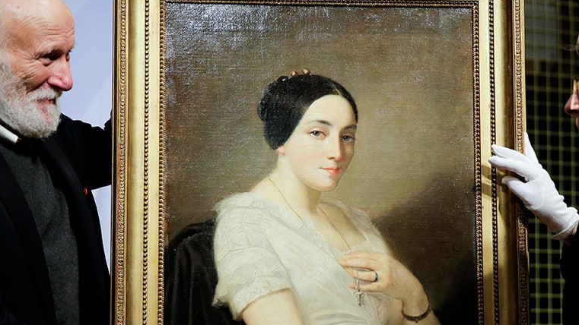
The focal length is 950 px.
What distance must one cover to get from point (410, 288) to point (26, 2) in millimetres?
1126

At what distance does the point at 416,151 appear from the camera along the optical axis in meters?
2.28

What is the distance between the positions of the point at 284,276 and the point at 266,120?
14.8 inches

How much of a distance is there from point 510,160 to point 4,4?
124cm

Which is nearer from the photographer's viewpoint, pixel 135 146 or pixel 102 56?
pixel 135 146

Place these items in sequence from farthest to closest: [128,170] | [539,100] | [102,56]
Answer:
[539,100], [102,56], [128,170]

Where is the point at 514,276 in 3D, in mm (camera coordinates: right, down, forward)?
(537, 273, 2247)

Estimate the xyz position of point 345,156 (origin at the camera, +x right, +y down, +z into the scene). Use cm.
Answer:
(13, -1, 229)

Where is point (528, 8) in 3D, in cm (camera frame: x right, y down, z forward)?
(102, -66, 406)

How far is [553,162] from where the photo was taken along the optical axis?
4010mm

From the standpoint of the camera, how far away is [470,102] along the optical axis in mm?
2292

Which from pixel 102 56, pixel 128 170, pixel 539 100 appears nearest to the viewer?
pixel 128 170

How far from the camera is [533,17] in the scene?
4.06 metres

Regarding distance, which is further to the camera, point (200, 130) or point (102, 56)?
point (102, 56)

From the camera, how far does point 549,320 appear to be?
3.93 m

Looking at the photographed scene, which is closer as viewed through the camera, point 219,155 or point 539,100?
point 219,155

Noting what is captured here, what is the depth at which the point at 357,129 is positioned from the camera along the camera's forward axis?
2292 millimetres

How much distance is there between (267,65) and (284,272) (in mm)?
495

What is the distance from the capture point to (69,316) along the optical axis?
226cm

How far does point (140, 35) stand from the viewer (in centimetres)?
224

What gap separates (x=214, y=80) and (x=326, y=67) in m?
0.27

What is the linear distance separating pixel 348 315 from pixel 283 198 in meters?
0.32

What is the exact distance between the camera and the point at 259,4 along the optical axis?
2.28m
